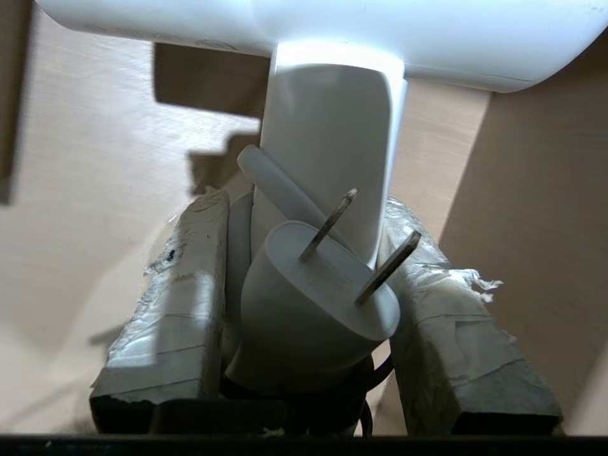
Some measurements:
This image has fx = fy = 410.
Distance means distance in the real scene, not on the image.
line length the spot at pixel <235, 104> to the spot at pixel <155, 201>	67 millimetres.
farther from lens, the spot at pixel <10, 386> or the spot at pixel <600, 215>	The spot at pixel <10, 386>.
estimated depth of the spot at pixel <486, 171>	210 millimetres.
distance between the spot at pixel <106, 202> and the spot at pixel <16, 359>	109 millimetres.
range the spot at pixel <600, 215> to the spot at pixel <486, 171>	66 millimetres.
